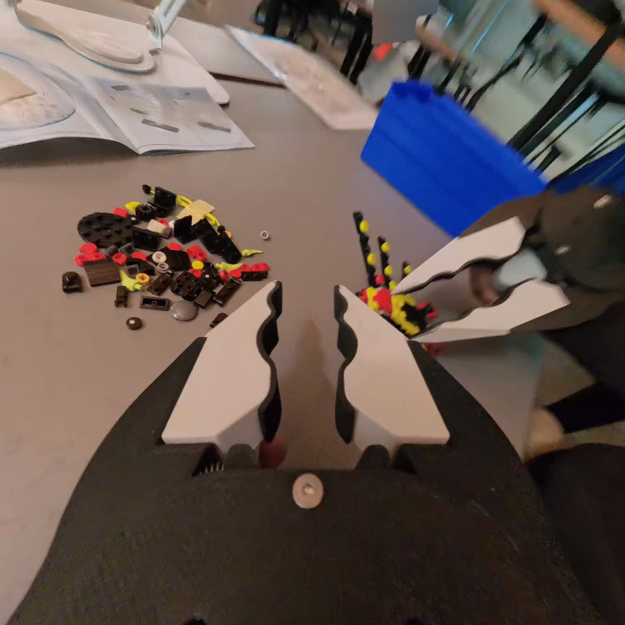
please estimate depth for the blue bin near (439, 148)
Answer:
Depth: 14 in.
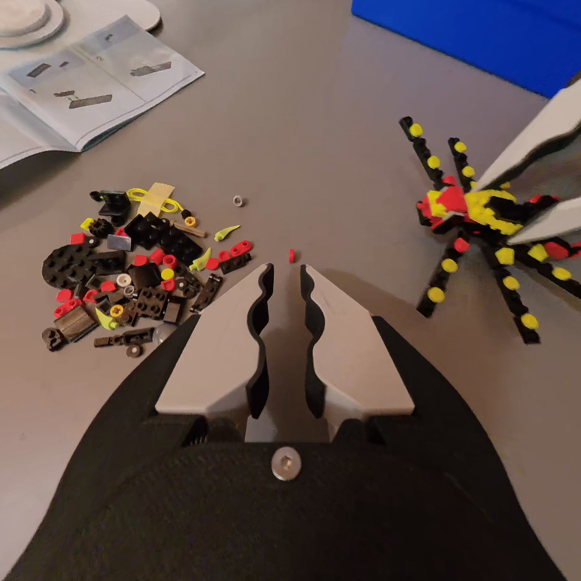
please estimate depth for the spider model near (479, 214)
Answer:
Depth: 6 in.
